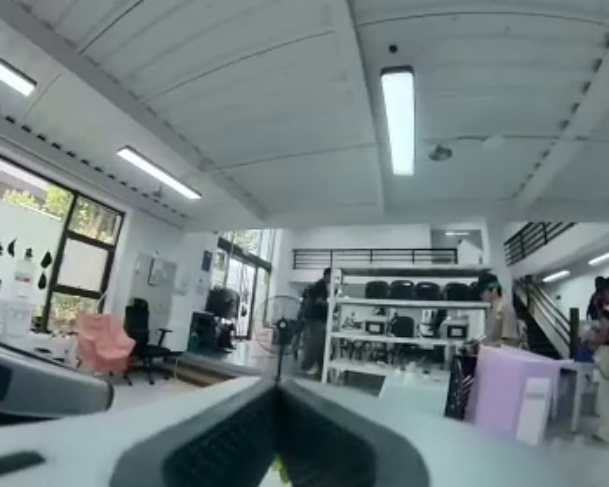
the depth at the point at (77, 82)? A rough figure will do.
1.5 meters
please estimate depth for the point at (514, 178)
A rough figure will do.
2.7 meters
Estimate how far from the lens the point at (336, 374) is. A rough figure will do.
3.4 meters
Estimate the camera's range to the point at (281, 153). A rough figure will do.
2.8 meters
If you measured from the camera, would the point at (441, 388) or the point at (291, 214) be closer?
the point at (441, 388)
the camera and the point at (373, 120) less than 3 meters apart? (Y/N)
Y
